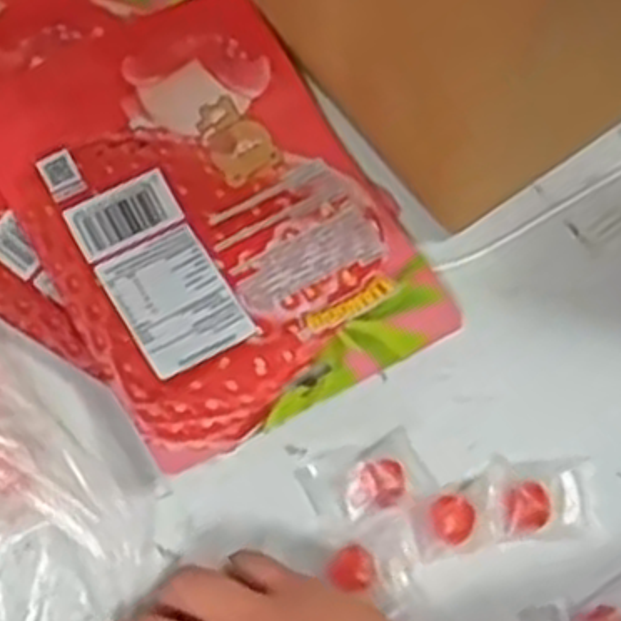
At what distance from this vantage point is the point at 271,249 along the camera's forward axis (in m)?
0.546

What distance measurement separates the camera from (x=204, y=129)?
0.567 meters

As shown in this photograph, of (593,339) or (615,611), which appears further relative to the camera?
(593,339)

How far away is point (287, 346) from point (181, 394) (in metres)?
0.052

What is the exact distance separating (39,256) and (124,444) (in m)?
0.097

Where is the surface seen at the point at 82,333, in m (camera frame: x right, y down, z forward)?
(-0.104, 0.010, 0.524)

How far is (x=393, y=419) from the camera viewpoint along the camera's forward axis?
1.726 ft

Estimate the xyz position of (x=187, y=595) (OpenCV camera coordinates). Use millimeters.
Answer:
(-49, 113, 453)

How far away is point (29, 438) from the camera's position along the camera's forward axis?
480 millimetres

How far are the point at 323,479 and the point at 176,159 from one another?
16.9cm

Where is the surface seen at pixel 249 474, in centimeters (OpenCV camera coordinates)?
(-2.7, 7.4, 51.6)

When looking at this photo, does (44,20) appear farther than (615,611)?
Yes

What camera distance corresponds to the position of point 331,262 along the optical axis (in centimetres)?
54.3

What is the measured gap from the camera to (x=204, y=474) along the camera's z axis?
513 mm

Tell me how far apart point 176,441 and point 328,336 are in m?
0.084

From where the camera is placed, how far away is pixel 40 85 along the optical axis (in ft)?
1.857

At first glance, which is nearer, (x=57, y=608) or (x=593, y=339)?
(x=57, y=608)

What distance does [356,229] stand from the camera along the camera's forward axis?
553mm

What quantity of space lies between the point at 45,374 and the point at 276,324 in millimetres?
108

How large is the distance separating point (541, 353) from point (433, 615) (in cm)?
13.4

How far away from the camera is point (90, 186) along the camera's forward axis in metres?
0.548
